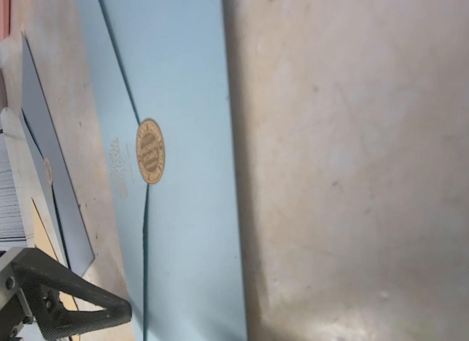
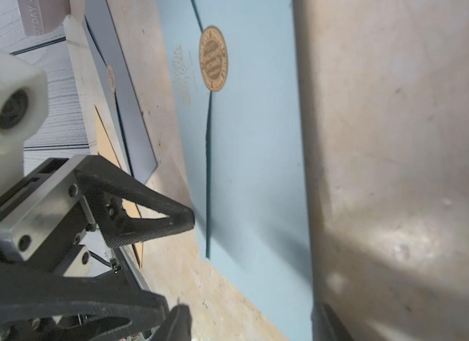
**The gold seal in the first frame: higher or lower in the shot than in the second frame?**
lower

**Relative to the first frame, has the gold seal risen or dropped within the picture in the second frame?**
risen

